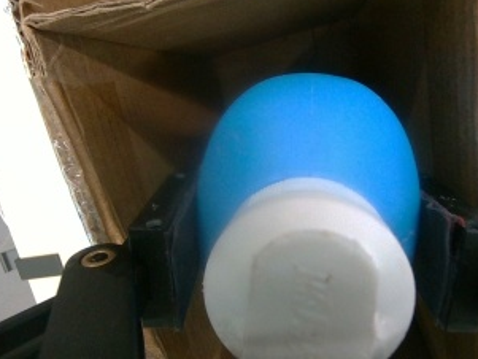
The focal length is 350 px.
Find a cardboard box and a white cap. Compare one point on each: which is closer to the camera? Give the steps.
Cardboard box: at (169, 65), depth ≈ 15.6 cm
White cap: at (308, 288), depth ≈ 5.7 cm
Compare the depths: 5.7 < 15.6
Answer: white cap
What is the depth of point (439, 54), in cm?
8.7
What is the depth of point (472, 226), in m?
0.067
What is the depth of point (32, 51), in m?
0.078
